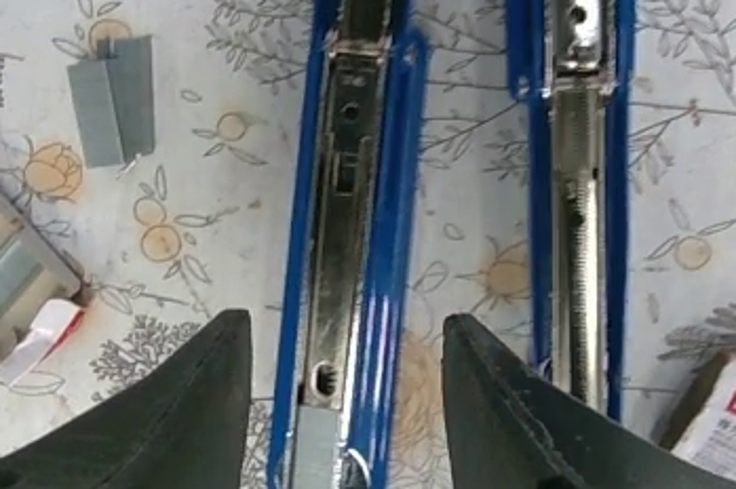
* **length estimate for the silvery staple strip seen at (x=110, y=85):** 3.7 cm
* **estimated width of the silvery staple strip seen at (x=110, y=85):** 2.2 cm
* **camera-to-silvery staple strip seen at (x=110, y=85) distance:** 22.9 cm
